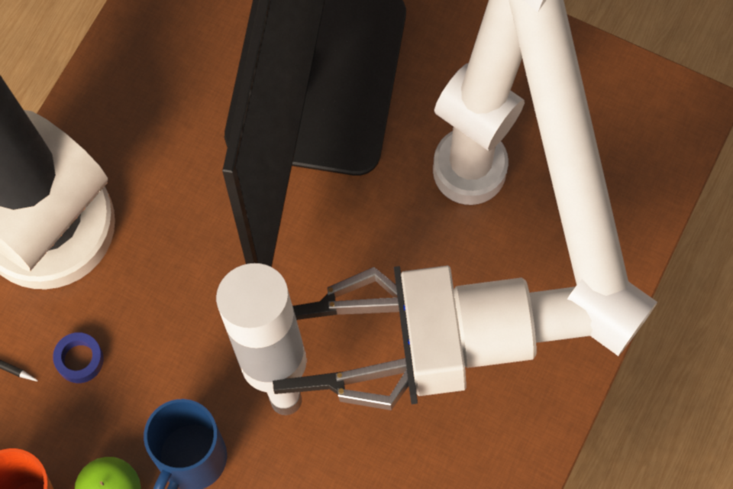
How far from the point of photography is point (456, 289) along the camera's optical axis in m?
1.409

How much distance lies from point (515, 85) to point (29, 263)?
1.827ft

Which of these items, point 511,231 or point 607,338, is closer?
point 607,338

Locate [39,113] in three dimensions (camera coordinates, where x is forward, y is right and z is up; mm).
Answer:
(1722, -355, 142)

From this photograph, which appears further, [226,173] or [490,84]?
[490,84]

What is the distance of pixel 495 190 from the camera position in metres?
1.668

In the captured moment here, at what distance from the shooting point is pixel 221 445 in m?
1.547

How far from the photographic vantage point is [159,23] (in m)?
1.756

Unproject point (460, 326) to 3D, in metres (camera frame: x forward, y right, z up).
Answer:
(1.388, 0.082, -0.072)

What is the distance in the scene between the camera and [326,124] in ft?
5.593

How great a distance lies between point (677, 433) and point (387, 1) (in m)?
0.957

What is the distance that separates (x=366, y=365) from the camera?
1.630m

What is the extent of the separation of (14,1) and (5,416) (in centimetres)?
118.8

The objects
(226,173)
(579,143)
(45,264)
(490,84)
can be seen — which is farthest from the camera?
(45,264)

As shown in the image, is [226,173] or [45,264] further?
[45,264]

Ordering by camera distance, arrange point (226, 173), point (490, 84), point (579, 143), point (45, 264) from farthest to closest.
1. point (45, 264)
2. point (490, 84)
3. point (579, 143)
4. point (226, 173)

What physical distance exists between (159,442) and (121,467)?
0.167 feet

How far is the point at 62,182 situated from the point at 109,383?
22.1cm

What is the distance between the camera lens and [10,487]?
157.3 centimetres

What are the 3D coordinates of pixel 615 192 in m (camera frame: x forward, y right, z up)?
(1.689, 0.265, 0.055)

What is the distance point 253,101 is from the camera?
1259 millimetres

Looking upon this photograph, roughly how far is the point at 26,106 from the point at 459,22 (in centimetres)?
104.6

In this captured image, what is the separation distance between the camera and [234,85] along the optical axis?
173.1cm
